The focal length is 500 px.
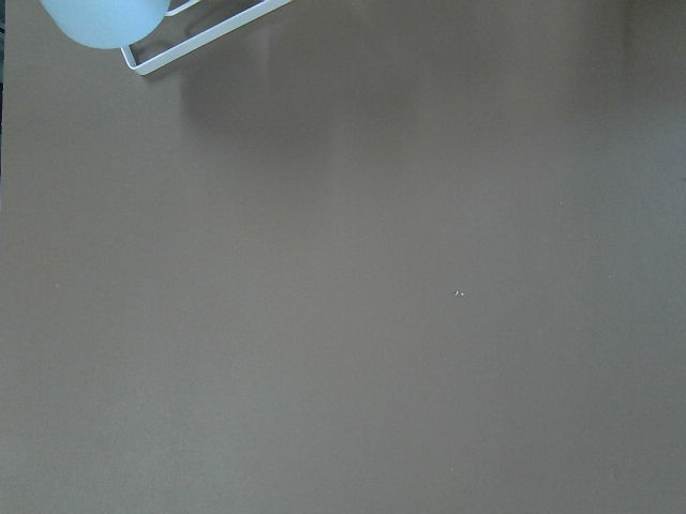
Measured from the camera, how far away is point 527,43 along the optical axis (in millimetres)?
353

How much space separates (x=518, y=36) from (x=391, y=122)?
0.11 meters

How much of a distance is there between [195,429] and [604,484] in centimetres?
30.8

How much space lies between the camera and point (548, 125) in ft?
1.16

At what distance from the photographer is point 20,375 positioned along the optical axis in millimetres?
413

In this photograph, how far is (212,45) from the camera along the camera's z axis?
15.08 inches

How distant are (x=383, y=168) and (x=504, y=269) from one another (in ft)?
0.38

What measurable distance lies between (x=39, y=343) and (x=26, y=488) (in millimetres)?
125

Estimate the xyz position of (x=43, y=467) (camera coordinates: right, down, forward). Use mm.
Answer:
(-250, 173, 413)

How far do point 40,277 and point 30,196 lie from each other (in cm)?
6.7

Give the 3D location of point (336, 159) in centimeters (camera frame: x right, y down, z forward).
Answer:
(-0.6, -7.6, 37.4)

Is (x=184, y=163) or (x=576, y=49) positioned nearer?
(x=576, y=49)

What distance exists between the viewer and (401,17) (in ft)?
1.20

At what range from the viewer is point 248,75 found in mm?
380

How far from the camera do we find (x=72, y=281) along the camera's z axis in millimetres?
404

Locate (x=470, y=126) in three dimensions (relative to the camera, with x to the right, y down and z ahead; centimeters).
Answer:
(9.1, -9.6, 36.1)

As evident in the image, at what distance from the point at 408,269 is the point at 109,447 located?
0.28m

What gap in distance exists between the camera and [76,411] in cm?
40.7

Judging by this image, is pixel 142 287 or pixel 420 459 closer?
pixel 420 459

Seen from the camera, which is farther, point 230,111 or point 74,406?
point 74,406

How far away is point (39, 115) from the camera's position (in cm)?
40.3
